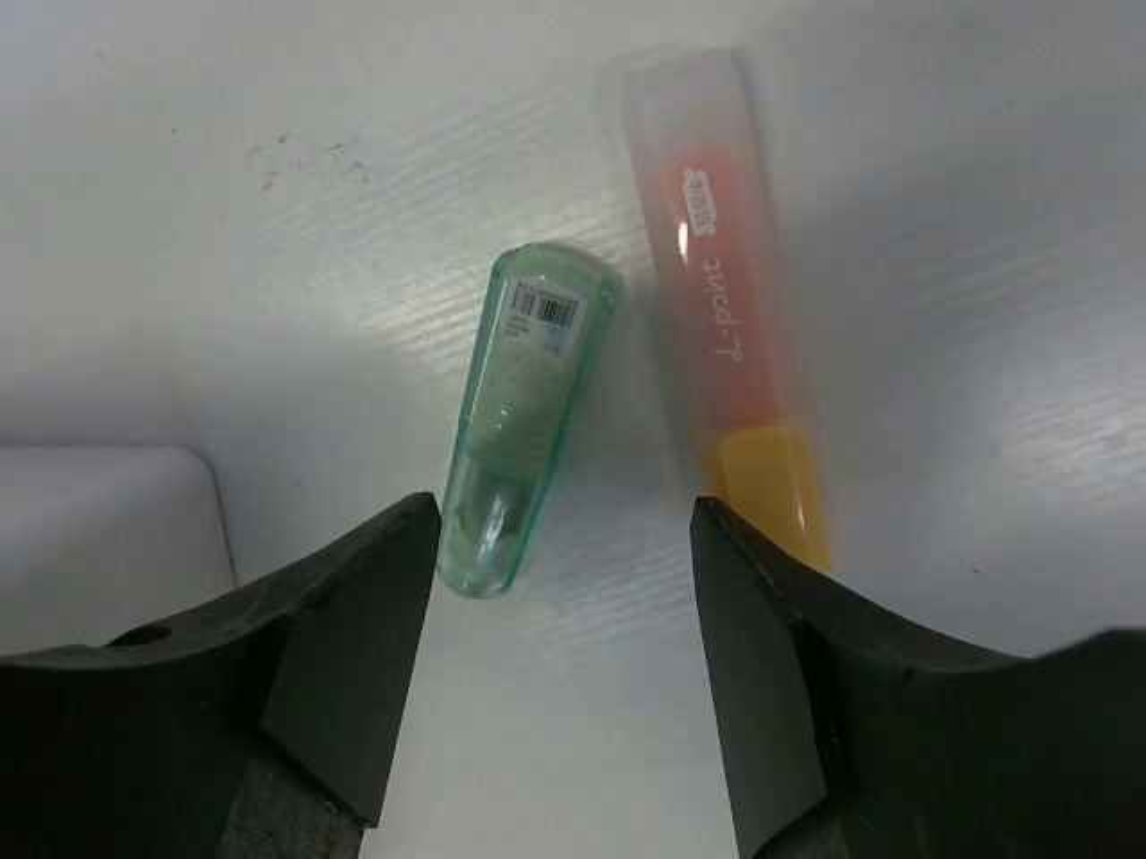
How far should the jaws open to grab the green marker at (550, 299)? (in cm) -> 2.4 cm
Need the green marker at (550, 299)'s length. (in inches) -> 3.4 in
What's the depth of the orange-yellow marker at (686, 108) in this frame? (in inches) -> 5.5 in
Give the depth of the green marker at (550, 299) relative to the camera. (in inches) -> 5.9 in
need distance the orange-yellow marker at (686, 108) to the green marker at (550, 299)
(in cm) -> 4.7 cm
